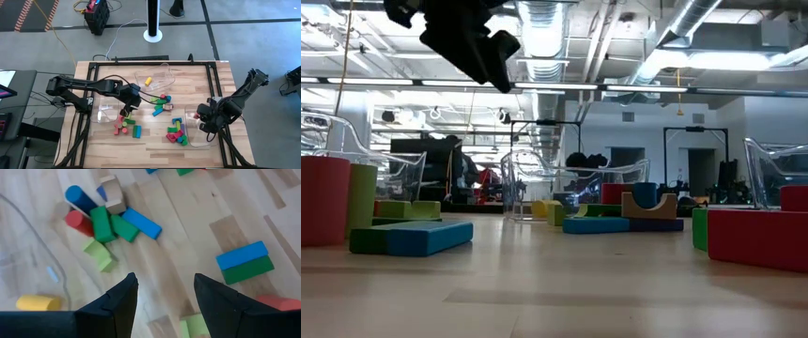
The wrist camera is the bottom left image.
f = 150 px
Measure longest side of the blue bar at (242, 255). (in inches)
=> 3.1
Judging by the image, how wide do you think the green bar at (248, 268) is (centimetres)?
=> 2.5
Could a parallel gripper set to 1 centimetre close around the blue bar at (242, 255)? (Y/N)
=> N
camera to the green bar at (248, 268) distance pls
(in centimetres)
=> 24.3
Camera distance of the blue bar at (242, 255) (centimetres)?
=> 24.7
